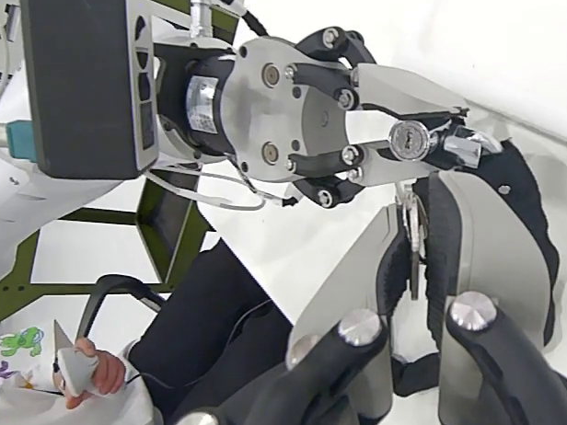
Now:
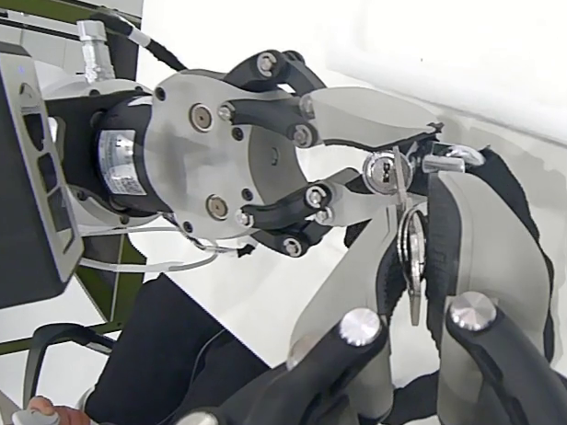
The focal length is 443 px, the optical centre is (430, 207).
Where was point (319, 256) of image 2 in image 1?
[360, 235]
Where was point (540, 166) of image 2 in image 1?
out of view
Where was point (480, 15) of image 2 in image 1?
[529, 31]
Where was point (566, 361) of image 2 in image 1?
out of view
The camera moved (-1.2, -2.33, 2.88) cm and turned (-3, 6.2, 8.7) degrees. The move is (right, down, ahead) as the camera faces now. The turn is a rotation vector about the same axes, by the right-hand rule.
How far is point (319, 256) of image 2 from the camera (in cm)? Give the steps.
Match in image 1: (360, 235)
Lens distortion: small
With the camera's turn undone = (360, 235) rotated by (3, -6.2, -8.7) degrees = (314, 226)
Parallax in y = 226 - 256 = -30 px
Pixels from centre = 226 - 207 = 19 px
Depth = (focal length · move down - pixels from centre · move ahead) / parallax = (443 · (-2.33) - 19 · 2.88) / (-30) = (-1032.19 - 54.72) / (-30) = -1086.91 / (-30) = 36.2 cm
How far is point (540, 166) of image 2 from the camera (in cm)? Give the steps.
Match in image 1: out of view, so can't triangulate
Estimated depth ≈ 24.9 cm
